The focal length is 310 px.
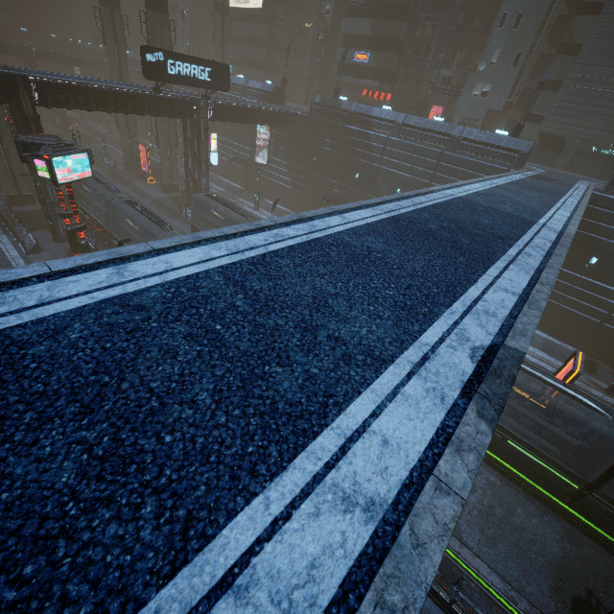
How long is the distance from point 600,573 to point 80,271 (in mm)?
22996

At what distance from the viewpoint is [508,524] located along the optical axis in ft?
49.6

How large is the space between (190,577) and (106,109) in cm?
3222

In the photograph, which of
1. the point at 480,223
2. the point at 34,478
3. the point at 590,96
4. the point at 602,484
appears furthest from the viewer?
the point at 590,96

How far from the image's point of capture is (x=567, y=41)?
101 ft

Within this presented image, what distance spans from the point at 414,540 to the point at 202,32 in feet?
309

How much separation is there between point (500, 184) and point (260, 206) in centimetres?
3264

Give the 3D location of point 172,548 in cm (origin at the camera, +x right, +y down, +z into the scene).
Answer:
(-80, 143, 182)

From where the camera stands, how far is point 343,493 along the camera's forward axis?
2.23 metres

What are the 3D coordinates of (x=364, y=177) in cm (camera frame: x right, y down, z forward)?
(653, -1486, 3509)

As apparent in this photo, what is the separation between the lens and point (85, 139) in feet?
185

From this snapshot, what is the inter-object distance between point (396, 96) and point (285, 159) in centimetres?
1633

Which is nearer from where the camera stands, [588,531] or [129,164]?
[588,531]

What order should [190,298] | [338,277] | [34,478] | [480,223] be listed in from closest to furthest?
[34,478] < [190,298] < [338,277] < [480,223]

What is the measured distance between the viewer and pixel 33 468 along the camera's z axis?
6.63ft

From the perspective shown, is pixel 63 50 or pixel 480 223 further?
pixel 63 50

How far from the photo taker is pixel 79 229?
760 inches

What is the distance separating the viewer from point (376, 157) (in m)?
33.2

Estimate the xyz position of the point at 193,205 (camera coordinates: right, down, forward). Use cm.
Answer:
(-1063, -947, 2872)

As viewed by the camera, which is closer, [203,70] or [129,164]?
[203,70]

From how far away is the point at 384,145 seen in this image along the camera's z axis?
32406mm

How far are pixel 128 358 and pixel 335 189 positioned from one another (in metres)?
38.7

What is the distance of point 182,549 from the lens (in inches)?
71.7
